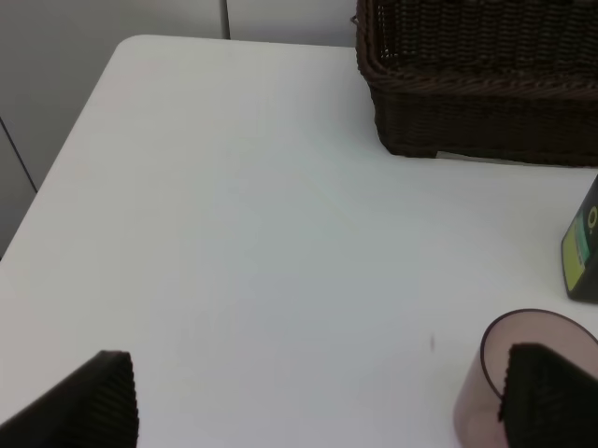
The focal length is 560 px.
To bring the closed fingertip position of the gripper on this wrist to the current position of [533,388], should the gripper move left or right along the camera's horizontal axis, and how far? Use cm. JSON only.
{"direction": "right", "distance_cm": 4.0}

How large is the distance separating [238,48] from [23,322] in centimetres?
37.9

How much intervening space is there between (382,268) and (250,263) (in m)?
0.106

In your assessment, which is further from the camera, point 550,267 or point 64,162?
point 64,162

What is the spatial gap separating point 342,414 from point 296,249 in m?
0.141

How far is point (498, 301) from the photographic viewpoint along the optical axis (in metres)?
0.436

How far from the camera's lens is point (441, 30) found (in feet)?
1.963

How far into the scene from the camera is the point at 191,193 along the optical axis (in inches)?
19.88

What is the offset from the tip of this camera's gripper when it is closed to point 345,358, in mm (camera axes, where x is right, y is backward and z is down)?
(26, -281, 64)

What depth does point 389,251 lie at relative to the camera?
466mm

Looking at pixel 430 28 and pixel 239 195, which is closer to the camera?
pixel 239 195

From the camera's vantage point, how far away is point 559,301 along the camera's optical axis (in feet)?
1.435

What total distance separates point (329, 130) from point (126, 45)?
0.874 ft

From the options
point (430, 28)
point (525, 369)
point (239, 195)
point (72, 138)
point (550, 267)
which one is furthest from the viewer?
point (430, 28)

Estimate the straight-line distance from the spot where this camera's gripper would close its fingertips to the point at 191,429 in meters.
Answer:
0.279

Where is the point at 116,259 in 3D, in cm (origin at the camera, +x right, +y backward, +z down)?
(-15.1, -45.9, 2.5)

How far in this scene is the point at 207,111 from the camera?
0.576 meters

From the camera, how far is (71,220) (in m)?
0.484

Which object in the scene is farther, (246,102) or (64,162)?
(246,102)

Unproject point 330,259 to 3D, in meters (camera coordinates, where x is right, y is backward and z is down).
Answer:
(0.022, -0.460, 0.026)

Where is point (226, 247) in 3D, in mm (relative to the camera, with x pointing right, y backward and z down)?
(-64, -467, 17)

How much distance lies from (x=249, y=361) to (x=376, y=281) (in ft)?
0.387

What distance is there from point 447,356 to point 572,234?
141 mm

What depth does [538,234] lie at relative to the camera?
47.9cm

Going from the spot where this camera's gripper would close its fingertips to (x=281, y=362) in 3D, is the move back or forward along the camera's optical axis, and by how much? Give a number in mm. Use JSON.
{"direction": "forward", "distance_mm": 279}

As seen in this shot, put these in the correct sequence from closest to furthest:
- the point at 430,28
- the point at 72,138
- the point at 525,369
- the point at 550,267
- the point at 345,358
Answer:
1. the point at 525,369
2. the point at 345,358
3. the point at 550,267
4. the point at 72,138
5. the point at 430,28

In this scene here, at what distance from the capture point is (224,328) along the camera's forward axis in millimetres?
420
